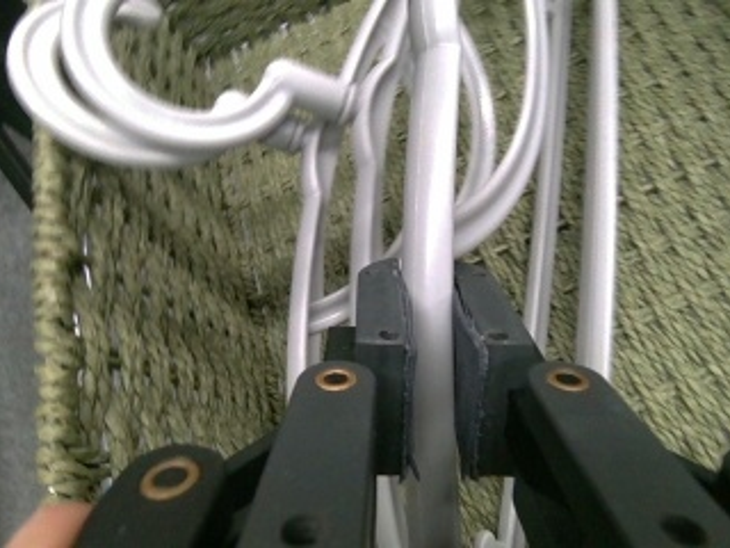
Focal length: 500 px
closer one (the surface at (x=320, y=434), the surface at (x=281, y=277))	surface at (x=320, y=434)
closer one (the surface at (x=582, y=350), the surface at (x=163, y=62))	surface at (x=582, y=350)
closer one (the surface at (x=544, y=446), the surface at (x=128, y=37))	surface at (x=544, y=446)
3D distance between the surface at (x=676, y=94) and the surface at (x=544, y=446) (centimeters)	20.5
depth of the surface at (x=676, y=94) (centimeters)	20.8
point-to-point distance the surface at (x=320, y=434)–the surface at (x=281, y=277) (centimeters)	16.3
